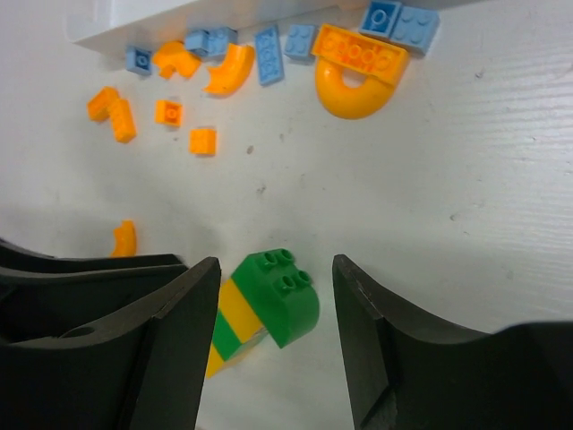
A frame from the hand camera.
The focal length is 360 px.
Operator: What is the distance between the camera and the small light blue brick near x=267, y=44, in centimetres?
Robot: The small light blue brick near x=267, y=44 lies at roughly 20.9 centimeters from the camera.
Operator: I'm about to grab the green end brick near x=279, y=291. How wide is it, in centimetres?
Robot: The estimated width of the green end brick near x=279, y=291 is 3.6 centimeters.
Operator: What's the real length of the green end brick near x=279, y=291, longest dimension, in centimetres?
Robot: Along its longest axis, the green end brick near x=279, y=291 measures 5.1 centimeters.
